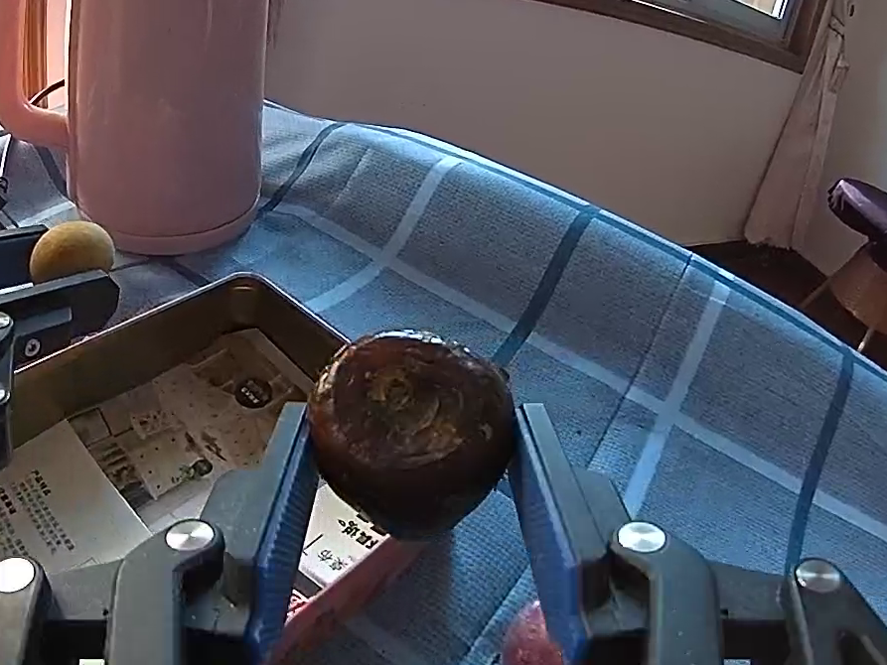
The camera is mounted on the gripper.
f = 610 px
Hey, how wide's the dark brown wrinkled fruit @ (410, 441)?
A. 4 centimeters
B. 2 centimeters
A.
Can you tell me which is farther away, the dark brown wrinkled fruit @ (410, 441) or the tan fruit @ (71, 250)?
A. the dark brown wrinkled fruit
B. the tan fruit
B.
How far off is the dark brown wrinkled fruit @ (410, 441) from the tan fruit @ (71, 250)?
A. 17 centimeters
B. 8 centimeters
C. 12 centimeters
C.
